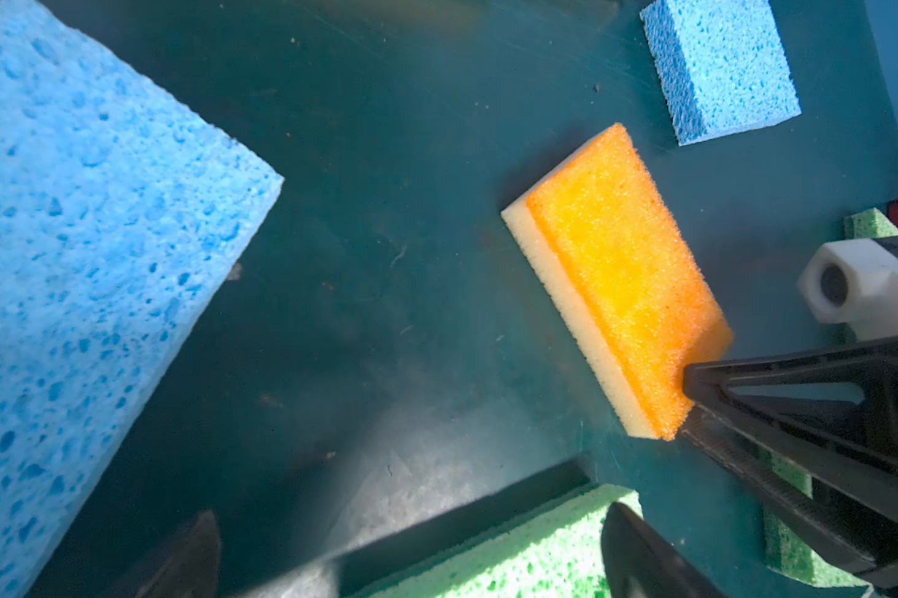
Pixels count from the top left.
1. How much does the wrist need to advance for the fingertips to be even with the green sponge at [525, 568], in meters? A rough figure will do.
Approx. 0.02 meters.
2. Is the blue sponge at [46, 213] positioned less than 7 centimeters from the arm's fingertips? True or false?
False.
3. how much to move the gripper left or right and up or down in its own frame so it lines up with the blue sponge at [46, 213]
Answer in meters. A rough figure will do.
Left by 0.09 meters; up by 0.06 meters.
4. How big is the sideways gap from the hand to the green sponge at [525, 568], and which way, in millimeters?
Right by 40 millimeters.
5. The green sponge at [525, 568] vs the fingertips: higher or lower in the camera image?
Lower.
